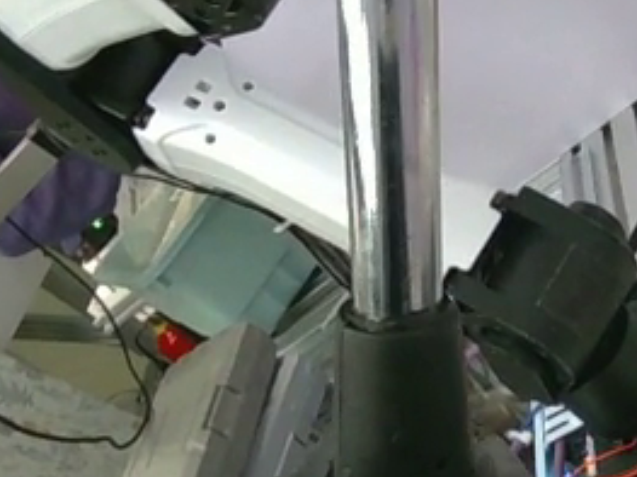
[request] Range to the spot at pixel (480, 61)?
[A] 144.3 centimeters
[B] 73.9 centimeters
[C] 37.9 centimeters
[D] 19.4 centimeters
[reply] B
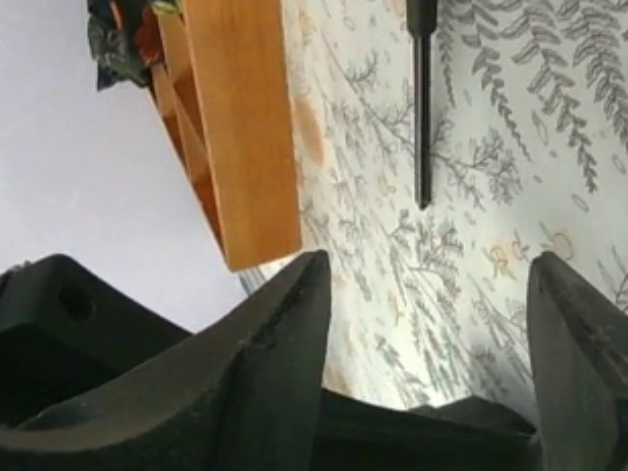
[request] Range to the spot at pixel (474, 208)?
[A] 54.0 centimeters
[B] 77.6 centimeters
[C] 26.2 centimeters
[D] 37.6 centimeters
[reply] C
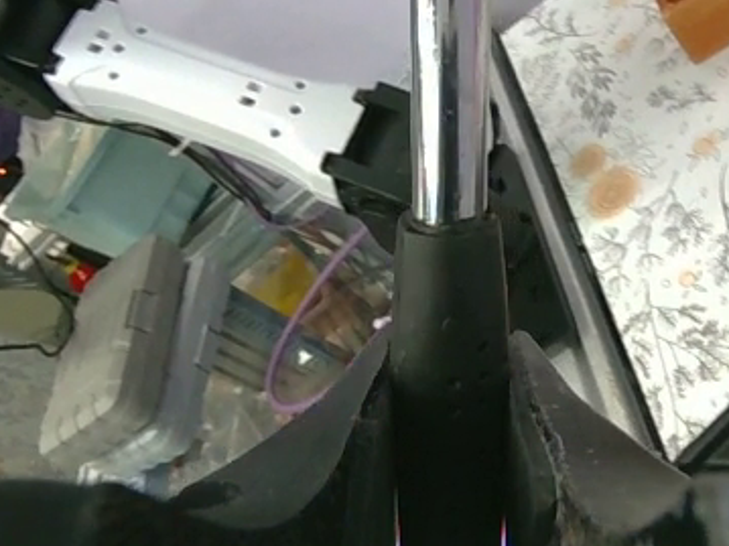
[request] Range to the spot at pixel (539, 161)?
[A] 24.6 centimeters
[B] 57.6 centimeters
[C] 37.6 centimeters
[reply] B
